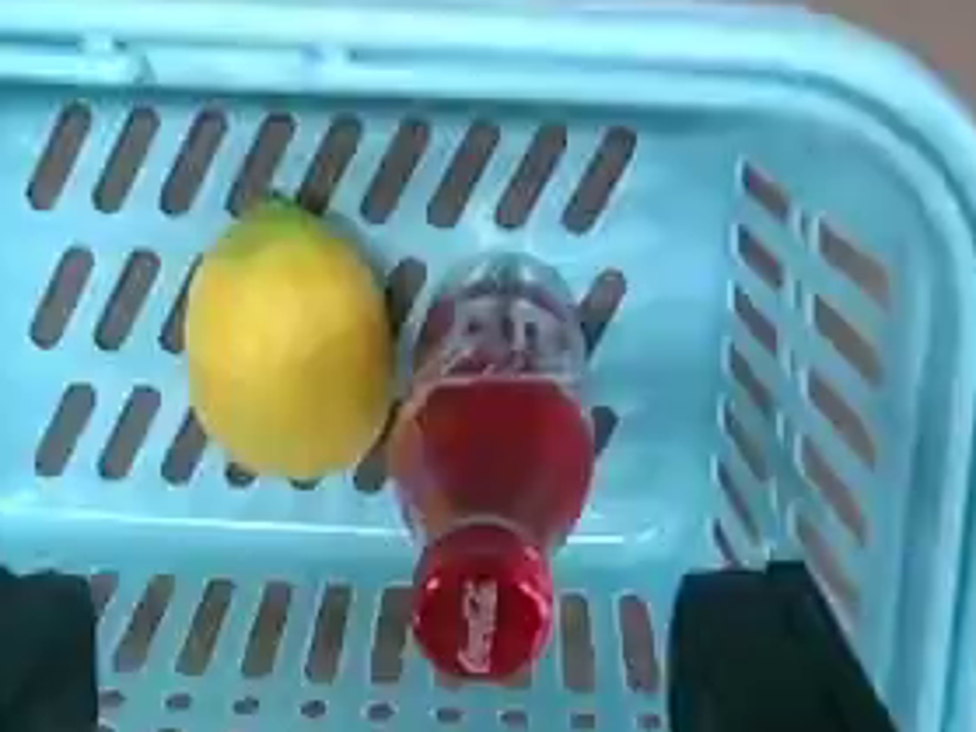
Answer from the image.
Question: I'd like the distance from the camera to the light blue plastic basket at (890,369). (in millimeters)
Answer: 291 mm

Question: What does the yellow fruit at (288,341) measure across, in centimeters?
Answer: 6.1 cm

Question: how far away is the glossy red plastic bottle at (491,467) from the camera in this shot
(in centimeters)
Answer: 29.9 cm

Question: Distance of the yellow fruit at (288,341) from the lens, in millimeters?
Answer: 392 mm

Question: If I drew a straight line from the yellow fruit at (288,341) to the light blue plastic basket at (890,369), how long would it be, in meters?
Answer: 0.176 m

